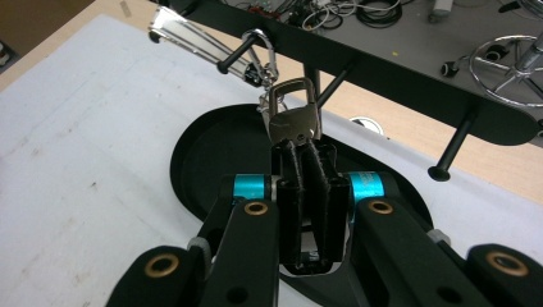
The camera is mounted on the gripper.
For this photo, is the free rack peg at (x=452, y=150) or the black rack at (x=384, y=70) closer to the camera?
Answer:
the free rack peg
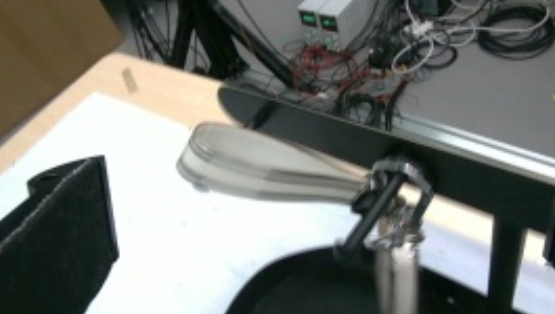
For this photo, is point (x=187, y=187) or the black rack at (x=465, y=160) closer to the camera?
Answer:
the black rack at (x=465, y=160)
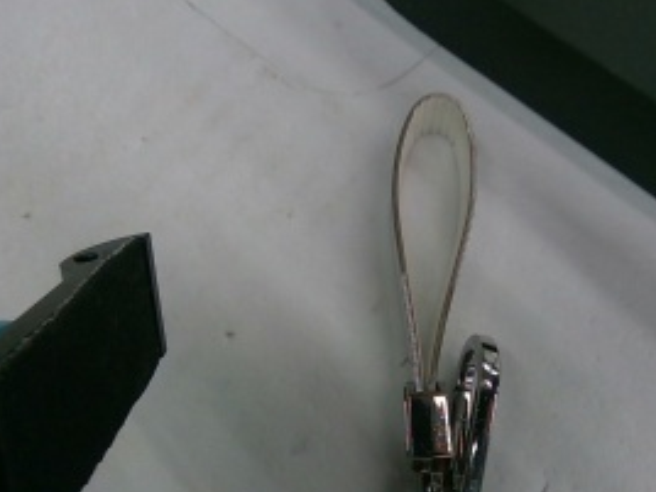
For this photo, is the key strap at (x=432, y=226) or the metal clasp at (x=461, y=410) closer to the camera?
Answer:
the metal clasp
